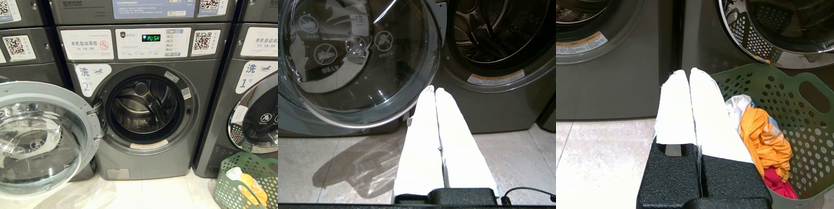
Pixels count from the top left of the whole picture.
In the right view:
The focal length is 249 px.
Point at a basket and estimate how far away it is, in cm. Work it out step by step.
Location: (814, 128)
Edges: (766, 64), (825, 192)
Size in the image = √((825 − 766)² + (192 − 64)²) = 141 px
Actual size ≈ 37.2 cm
Depth = focal length × actual size / size in the image = 249 × 37.2 / 141 = 65.7 cm
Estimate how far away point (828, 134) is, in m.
0.635
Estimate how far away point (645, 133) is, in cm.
91.1
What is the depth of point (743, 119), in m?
0.717
